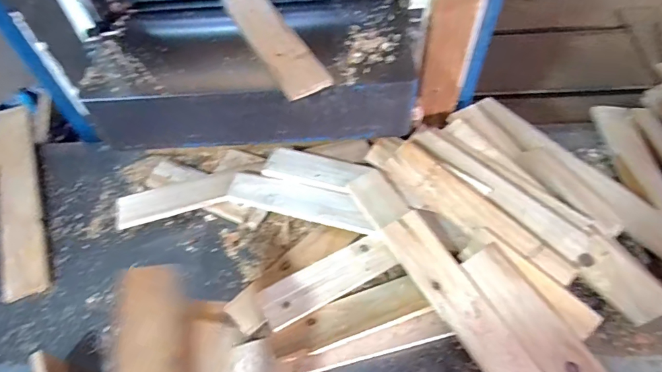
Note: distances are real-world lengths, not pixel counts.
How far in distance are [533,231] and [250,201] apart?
483 millimetres

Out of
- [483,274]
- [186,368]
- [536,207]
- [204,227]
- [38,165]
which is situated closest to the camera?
[186,368]

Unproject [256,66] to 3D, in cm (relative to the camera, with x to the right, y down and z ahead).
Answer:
(-12.0, -19.0, 65.0)

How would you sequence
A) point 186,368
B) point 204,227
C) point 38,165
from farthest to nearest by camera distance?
1. point 38,165
2. point 204,227
3. point 186,368

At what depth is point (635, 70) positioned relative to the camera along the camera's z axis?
1.714 metres

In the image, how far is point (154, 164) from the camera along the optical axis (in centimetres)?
86.9

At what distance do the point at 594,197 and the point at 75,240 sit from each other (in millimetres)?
987

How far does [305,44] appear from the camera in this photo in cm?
66.3

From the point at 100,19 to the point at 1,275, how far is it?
0.491 meters

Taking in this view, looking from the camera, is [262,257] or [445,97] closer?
[262,257]

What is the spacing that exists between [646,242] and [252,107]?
71.5cm

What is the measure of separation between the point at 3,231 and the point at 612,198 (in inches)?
45.40

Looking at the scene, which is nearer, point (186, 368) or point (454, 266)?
point (186, 368)

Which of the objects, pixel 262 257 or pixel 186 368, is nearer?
pixel 186 368

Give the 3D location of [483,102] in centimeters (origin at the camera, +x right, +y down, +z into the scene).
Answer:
(32.7, -17.9, 89.0)

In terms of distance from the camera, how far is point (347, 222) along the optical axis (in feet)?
2.419

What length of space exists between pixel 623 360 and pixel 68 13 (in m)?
1.023

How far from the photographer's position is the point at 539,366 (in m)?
0.582

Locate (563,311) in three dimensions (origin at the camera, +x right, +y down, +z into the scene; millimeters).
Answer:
(342, 186, 610)

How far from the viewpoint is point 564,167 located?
2.621ft

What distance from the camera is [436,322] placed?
0.647m

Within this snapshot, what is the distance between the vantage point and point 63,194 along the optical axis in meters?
0.833

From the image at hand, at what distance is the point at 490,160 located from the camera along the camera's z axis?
30.48 inches
